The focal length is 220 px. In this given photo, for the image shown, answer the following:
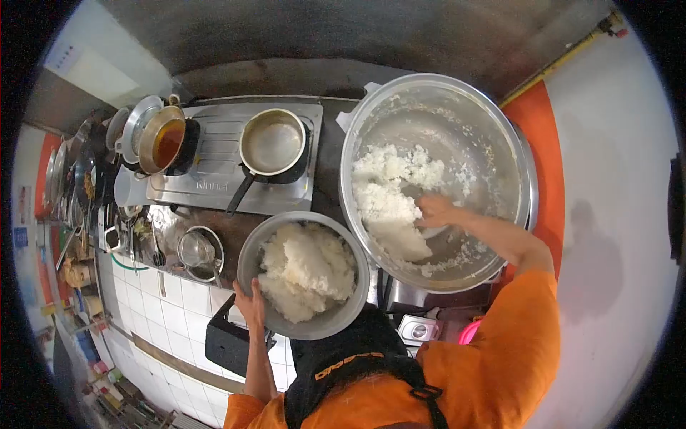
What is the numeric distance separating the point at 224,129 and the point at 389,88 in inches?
22.98

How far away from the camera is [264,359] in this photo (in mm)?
426

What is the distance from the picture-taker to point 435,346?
0.250 m

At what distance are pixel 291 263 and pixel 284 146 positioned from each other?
346 mm

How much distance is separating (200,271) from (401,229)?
2.331 ft

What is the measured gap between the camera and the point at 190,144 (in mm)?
632

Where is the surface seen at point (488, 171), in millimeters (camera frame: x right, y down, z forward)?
(414, -112, 554)

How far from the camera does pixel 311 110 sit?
65.9 cm

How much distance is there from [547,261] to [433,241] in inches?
14.92

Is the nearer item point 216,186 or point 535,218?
point 535,218

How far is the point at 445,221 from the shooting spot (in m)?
0.486

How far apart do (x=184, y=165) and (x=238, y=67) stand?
54.7 cm

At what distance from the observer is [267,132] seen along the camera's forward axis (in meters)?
0.614

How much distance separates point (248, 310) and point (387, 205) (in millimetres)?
433

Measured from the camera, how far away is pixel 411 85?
1.365 feet

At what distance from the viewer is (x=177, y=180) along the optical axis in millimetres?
623

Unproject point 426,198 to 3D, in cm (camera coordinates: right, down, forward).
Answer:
(19.9, -2.7, 54.0)

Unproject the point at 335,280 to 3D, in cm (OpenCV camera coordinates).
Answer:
(-3.7, 20.6, 61.0)

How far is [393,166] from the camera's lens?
1.893 feet

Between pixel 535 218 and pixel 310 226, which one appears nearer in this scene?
pixel 535 218
